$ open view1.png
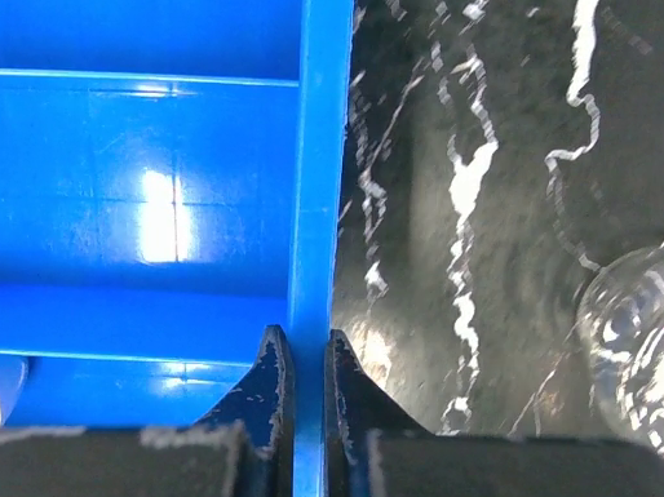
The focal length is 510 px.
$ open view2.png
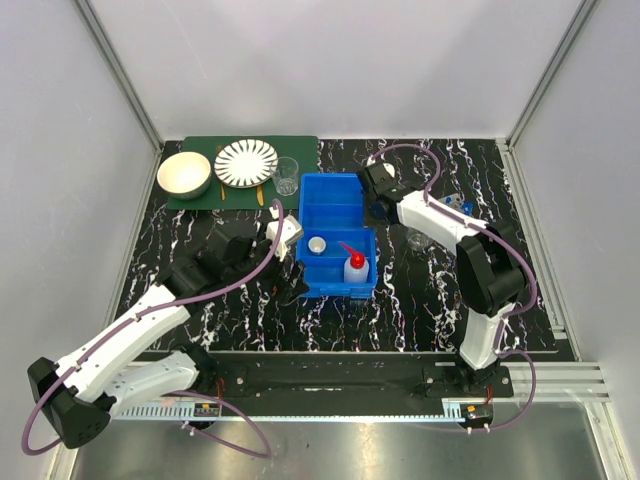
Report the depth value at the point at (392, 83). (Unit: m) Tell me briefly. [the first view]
Somewhere near 0.192 m.
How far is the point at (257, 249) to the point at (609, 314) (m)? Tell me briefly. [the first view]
About 0.135 m, straight-line.
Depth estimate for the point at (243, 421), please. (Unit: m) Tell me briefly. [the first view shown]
The camera is 0.080 m from the point at (243, 421).
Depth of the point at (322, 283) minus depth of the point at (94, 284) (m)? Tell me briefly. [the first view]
Roughly -0.091 m.
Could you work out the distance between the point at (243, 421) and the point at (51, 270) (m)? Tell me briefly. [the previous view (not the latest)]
It comes to 0.171 m.
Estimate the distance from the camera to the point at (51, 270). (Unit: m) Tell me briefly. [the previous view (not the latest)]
Looks like 0.212 m.
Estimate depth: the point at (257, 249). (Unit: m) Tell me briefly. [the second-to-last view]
Close to 0.209 m.
